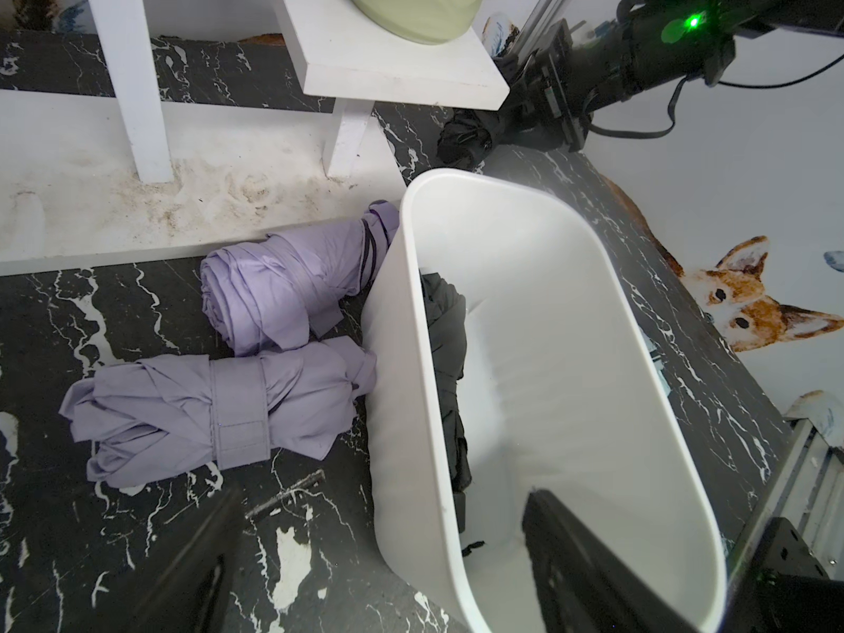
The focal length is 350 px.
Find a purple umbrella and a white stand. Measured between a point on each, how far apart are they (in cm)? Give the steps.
Purple umbrella: at (170, 414), depth ≈ 18.8 cm
White stand: at (138, 97), depth ≈ 22.7 cm
Offset across the image ≈ 18.5 cm
Depth offset = 22.7 − 18.8 = 3.9 cm
Straight-line distance = √(offset across the image² + depth offset²) = √(18.5² + 3.9²) = 18.9 cm
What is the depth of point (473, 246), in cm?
28.7
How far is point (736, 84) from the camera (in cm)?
47.4
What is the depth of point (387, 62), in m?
0.211
